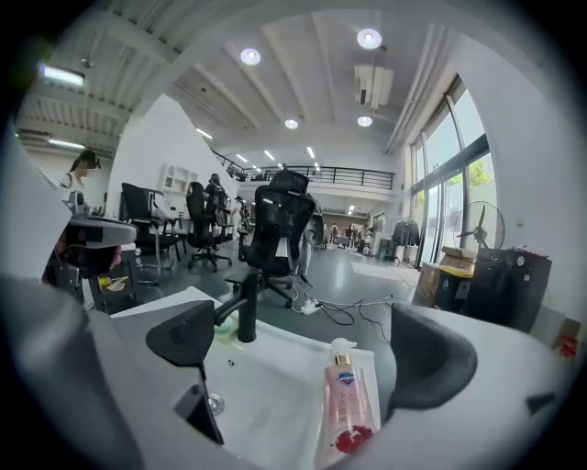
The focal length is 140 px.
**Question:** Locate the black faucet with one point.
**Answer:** <247, 317>

